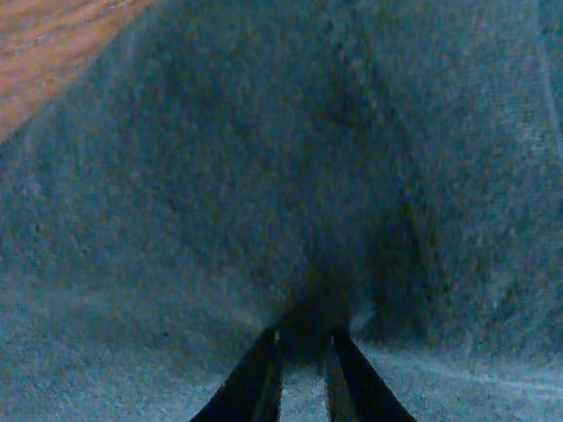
Prompt: Could you check which is nearer to the camera, the spot at (549, 275) or the spot at (129, 348)?
Response: Measured from the camera, the closer of the spot at (549, 275) and the spot at (129, 348) is the spot at (549, 275).

